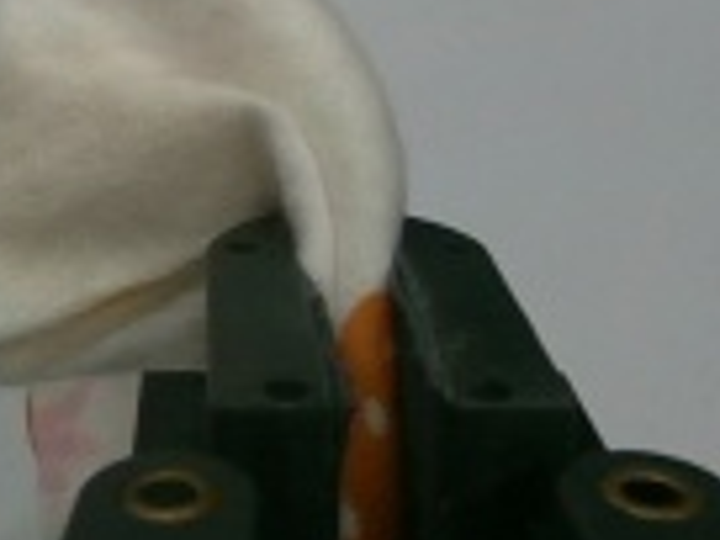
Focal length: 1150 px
The distance between the lens and point (415, 39) is 15 inches.
The 3D distance between point (442, 362) and point (659, 378) comes to 8 inches.
Looking through the camera, point (272, 187) is about 5 inches away.
Point (442, 362) is at a depth of 3 inches.
From the lens, point (473, 495) is about 3 inches away.
In this image, the depth of point (659, 378) is roughly 11 inches.
A string stretched from point (473, 495) to point (611, 39) would measure 13 inches.
